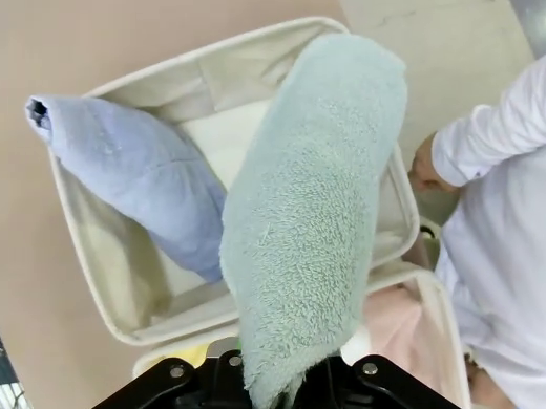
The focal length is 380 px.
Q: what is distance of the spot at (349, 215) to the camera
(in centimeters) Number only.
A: 11.1
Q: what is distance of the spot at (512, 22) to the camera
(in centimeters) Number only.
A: 127.7
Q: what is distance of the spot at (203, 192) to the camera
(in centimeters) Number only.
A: 36.6
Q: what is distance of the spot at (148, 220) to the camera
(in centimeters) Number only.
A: 32.8
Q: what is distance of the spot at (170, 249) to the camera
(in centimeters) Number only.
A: 36.8
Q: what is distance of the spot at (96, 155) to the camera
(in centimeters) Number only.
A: 26.0
